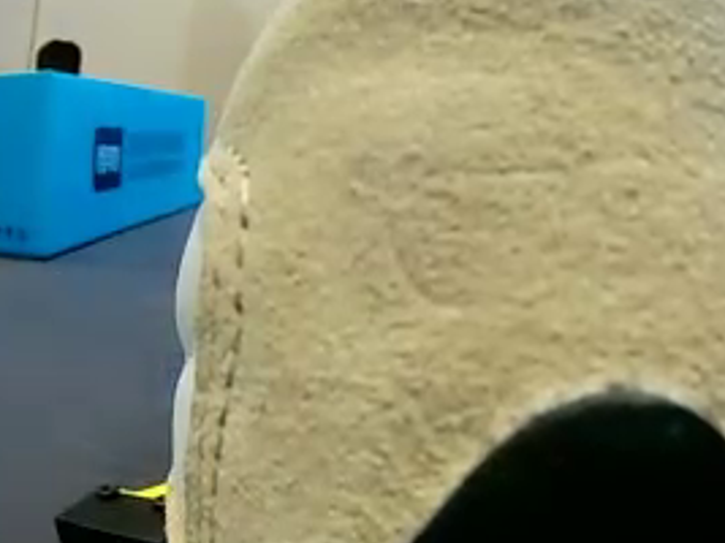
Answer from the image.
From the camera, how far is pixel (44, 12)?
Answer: 205.2 centimeters from the camera.
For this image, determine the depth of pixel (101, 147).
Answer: Roughly 46.8 centimeters.
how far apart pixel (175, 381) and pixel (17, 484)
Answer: ~9.2 centimeters
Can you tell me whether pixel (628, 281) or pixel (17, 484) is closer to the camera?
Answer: It looks like pixel (628, 281) is nearer.
